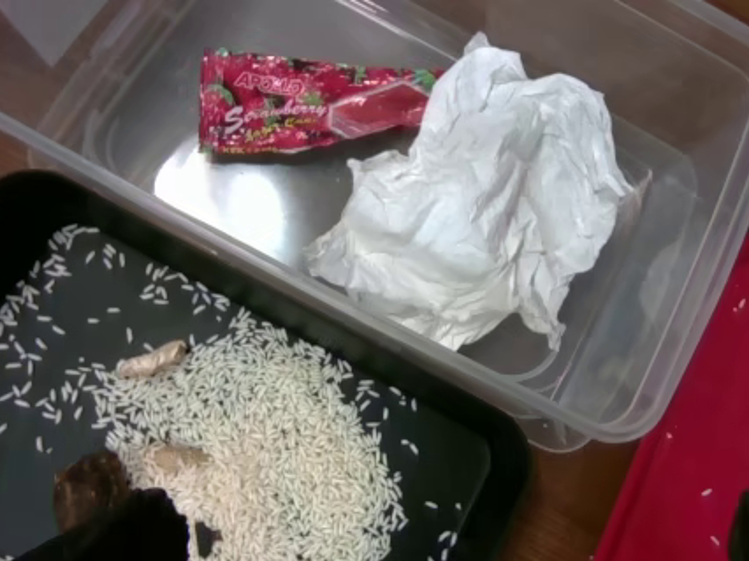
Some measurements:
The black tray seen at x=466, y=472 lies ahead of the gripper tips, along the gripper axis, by 152 millimeters.
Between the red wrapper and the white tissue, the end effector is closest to the white tissue.
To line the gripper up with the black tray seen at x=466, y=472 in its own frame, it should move 5 millimeters to the right and 123 millimeters down.
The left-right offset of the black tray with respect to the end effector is 5 millimeters to the right.
